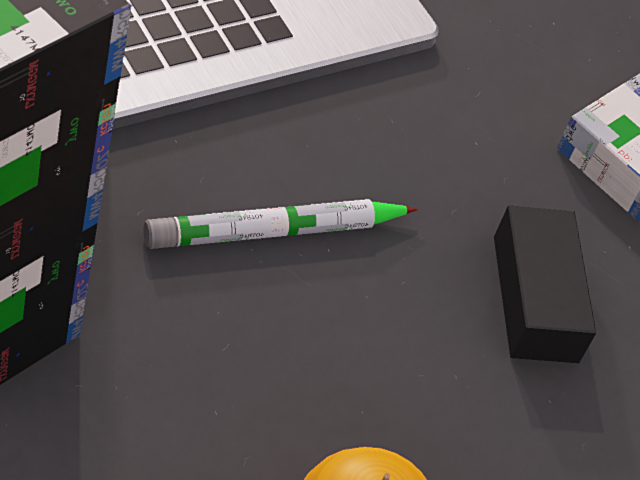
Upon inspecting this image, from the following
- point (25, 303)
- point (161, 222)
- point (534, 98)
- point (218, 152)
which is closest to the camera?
point (25, 303)

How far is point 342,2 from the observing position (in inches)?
36.31

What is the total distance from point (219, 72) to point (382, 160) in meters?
0.096

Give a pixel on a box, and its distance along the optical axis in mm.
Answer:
[543,285], 806 mm

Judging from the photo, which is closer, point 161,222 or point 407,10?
point 161,222

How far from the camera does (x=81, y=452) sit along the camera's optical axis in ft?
2.400

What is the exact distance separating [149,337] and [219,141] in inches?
5.07

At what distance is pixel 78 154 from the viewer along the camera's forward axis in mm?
653

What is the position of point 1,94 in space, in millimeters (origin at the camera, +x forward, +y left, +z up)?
(585, 111, 51)

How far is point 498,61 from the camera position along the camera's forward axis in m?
0.936

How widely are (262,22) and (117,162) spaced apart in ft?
0.400

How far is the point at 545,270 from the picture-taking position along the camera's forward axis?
0.812 meters

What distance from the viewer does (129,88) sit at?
2.795 feet

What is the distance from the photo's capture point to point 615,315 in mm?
840

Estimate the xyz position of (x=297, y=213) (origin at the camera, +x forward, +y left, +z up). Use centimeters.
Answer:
(82.1, 1.1, 1.3)

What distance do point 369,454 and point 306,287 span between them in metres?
0.135

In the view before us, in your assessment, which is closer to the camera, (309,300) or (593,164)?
(309,300)

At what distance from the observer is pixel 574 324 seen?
795mm
